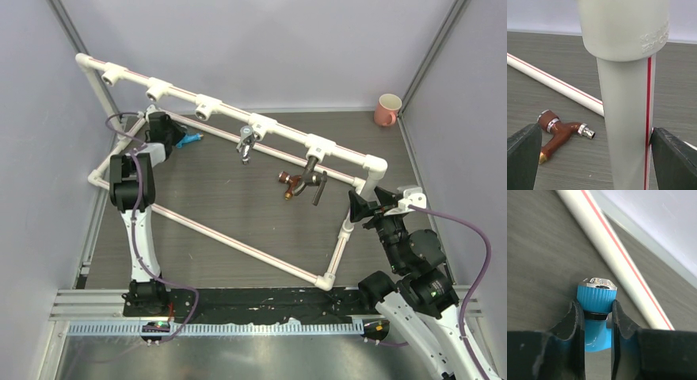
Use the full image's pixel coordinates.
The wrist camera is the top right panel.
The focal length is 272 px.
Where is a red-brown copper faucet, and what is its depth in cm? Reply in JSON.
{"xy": [559, 132], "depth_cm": 48.9}
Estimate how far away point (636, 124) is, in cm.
13.6
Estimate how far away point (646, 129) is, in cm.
14.4
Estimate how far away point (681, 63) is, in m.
0.642
